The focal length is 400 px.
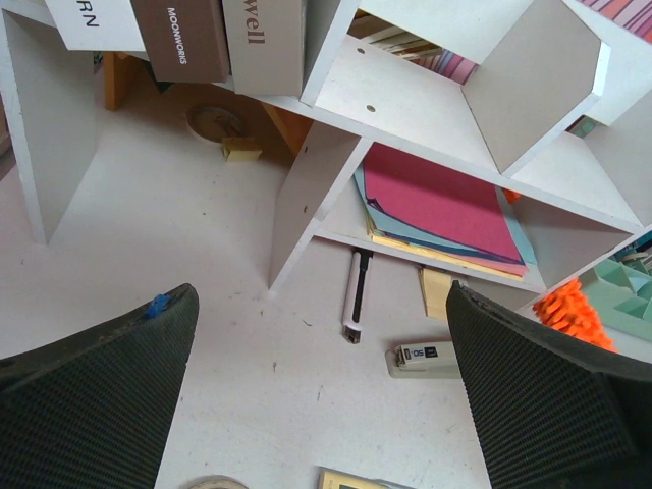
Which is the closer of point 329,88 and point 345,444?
point 329,88

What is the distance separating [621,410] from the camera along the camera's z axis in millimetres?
61

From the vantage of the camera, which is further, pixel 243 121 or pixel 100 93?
pixel 243 121

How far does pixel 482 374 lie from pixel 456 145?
0.267m

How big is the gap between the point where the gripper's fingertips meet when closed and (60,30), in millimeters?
194

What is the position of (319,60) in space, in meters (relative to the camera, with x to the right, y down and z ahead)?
(-0.004, -0.118, 0.256)

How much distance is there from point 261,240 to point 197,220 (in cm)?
8.3

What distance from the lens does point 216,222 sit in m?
0.504

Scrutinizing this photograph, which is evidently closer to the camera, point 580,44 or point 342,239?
point 580,44

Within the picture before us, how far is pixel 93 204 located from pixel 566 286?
0.575 m

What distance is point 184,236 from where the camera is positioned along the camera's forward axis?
47.3cm

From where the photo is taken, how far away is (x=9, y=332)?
34.5cm

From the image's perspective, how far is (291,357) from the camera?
43.7 cm

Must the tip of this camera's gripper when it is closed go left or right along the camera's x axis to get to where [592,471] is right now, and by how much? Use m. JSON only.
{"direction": "right", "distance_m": 0.050}

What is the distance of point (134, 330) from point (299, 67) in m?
0.195

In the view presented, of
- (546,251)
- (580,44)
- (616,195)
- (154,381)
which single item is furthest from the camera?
(546,251)

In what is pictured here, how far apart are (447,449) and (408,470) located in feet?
0.198

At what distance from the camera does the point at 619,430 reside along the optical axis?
0.202ft

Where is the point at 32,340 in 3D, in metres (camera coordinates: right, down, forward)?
(-0.258, 0.085, 0.348)

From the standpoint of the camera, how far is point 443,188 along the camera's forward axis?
0.508 metres

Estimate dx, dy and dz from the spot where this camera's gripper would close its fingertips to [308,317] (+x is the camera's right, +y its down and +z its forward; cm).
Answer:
(-1.9, 6.9, 32.6)

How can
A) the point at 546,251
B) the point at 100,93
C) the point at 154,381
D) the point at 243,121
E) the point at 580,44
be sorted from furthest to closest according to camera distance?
the point at 243,121 > the point at 100,93 > the point at 546,251 > the point at 580,44 > the point at 154,381

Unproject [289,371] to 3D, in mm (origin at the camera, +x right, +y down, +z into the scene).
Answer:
(-39, 135, 426)

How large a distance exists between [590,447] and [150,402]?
0.337 ft

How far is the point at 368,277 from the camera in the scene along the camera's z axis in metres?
0.551

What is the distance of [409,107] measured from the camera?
34.7 cm

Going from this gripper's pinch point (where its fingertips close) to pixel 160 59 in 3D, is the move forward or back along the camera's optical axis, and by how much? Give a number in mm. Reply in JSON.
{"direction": "forward", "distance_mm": 68}
